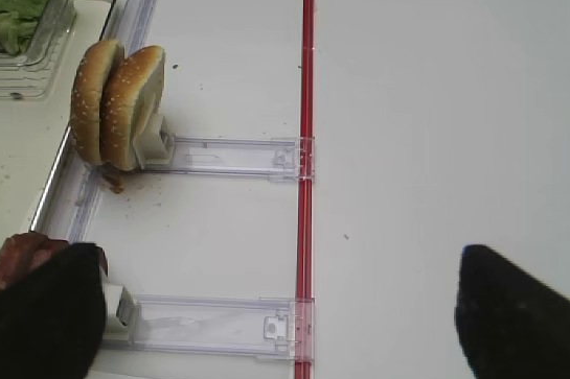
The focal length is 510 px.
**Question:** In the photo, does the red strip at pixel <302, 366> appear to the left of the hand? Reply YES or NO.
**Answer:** NO.

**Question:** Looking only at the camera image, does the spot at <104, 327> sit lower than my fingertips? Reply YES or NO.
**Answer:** YES.

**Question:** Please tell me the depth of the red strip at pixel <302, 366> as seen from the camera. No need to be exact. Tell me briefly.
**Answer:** About 0.32m.

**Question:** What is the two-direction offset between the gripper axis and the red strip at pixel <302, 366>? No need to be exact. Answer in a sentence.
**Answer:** Shift 0.01m to the right and 0.17m down.

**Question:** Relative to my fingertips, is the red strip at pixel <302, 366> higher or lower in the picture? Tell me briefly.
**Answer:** In the picture, the red strip at pixel <302, 366> appears lower than the fingertips.

